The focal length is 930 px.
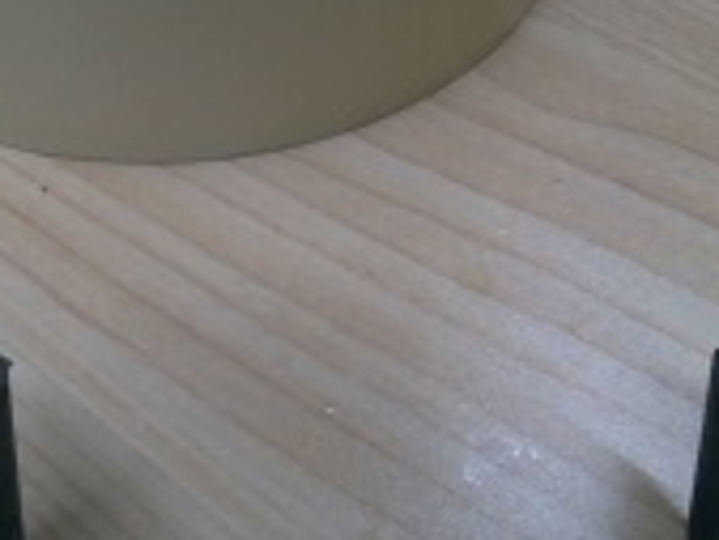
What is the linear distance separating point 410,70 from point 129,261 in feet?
0.155

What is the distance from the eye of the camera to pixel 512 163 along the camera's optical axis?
135 millimetres

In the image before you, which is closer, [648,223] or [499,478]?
[499,478]

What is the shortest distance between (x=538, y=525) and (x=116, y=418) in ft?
0.167

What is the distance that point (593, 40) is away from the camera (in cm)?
15.0

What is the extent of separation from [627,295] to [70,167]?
0.078 m

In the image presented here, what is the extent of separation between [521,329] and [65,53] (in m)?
0.066

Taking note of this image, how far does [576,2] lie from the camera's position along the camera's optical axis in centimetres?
15.5

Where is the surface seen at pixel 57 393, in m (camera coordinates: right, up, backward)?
(-0.037, -0.015, -0.110)

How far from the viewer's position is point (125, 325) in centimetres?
11.6

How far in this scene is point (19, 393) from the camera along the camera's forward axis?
11.0cm

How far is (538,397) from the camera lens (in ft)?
0.376

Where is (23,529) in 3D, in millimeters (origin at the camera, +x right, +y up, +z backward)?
(-37, -29, -97)

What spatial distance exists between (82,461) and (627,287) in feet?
0.239

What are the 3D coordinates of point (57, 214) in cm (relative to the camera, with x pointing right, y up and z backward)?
(-4.2, 0.8, -12.5)

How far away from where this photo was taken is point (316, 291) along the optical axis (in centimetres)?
12.1

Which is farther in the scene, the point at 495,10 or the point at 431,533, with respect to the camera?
the point at 495,10

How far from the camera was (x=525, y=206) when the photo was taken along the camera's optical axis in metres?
0.131

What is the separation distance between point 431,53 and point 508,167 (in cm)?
1.9

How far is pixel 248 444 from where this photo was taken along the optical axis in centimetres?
10.8

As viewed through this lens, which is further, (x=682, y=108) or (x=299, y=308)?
(x=682, y=108)
